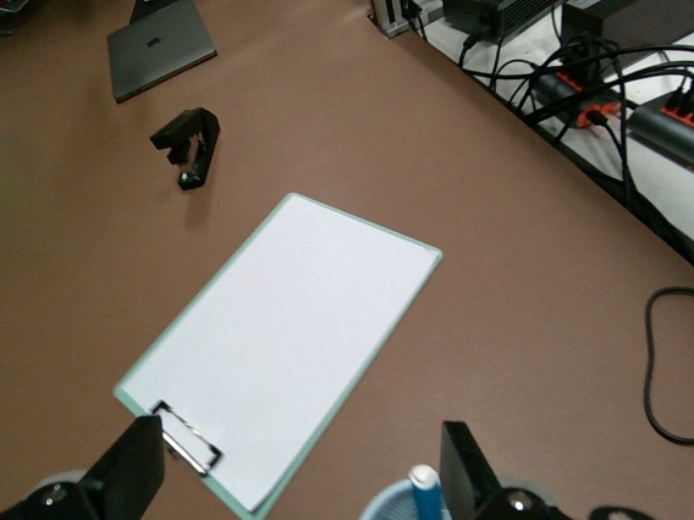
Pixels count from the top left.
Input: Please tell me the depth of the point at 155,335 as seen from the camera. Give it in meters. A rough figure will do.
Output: The point at 155,335 is at a depth of 0.52 metres.
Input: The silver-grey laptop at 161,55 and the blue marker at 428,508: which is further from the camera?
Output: Of the silver-grey laptop at 161,55 and the blue marker at 428,508, the one sitting further away is the silver-grey laptop.
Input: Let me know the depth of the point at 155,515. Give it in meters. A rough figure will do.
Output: The point at 155,515 is at a depth of 0.41 metres.
